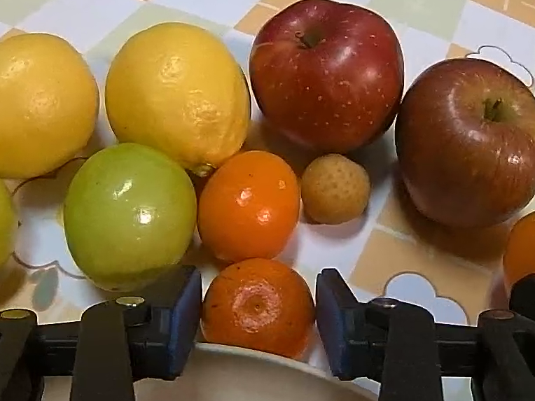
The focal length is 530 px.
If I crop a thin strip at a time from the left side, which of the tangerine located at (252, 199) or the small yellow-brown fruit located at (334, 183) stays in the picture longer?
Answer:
The small yellow-brown fruit.
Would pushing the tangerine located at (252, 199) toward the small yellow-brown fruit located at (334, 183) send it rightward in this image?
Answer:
Yes.
